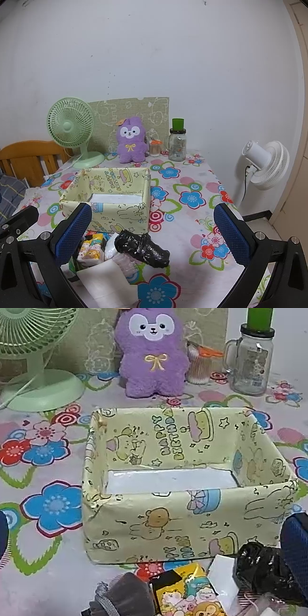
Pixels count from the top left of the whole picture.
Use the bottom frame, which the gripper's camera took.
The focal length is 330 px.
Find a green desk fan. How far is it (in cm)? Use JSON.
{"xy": [18, 315], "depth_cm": 45.9}
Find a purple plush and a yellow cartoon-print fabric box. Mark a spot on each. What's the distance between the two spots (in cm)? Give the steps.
Purple plush: pixel (152, 348), depth: about 62.0 cm
Yellow cartoon-print fabric box: pixel (187, 524), depth: about 27.1 cm
Difference in the image plane: about 22.4 cm
Depth difference = 62.0 - 27.1 = 34.9 cm
Straight-line distance = sqrt(difference in the image plane^2 + depth difference^2) = sqrt(22.4^2 + 34.9^2) = 41.5 cm
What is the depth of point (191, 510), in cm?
26.2
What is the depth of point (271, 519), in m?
0.288
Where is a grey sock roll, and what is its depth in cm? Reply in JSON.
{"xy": [120, 607], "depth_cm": 22.9}
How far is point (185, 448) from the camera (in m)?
0.410
